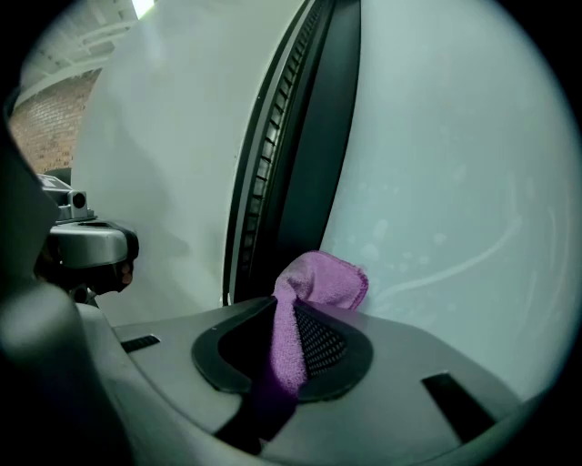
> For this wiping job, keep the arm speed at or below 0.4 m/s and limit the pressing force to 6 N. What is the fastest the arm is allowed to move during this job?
The arm may move at up to 0.4 m/s.
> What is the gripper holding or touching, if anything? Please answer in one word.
Cloth
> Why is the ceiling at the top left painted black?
The ceiling at the top left isn't black; it looks white or pale.
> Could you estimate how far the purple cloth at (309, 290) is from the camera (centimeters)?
11.4
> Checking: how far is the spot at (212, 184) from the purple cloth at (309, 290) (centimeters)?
17.7
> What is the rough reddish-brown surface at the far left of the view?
A brick wall
